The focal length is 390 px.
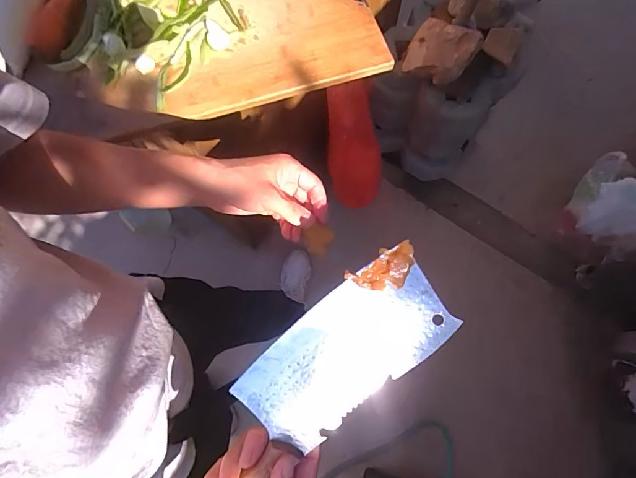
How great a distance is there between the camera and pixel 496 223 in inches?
51.07

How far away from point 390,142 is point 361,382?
1.075 m

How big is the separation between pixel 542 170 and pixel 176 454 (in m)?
1.378

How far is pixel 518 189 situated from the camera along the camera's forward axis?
138.2 cm

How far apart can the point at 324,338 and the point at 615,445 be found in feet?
4.061

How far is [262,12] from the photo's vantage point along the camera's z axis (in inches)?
24.03

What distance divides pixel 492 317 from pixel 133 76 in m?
1.227

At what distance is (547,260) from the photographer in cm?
130.0

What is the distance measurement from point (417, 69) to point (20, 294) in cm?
99.7

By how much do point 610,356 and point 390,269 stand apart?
1218 mm

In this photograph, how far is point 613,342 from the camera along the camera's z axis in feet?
3.830

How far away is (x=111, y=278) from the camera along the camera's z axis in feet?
1.346

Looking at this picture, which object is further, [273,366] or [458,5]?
[458,5]

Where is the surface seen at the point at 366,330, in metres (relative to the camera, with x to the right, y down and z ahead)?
(0.040, 0.076, 0.326)

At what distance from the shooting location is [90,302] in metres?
0.319

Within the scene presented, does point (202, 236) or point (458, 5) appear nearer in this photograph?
point (458, 5)

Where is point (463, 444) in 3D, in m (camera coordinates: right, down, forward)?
(0.481, 0.679, 1.294)

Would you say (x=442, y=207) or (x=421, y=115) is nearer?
(x=421, y=115)

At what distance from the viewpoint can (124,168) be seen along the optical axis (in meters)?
0.385

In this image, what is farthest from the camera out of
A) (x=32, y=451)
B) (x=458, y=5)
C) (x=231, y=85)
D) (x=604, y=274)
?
(x=604, y=274)

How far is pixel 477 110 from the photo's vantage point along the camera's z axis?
104.2 centimetres

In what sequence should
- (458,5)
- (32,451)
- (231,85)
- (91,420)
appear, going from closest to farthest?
1. (32,451)
2. (91,420)
3. (231,85)
4. (458,5)

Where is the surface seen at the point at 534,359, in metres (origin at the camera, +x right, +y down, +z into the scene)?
(0.706, 0.393, 1.280)
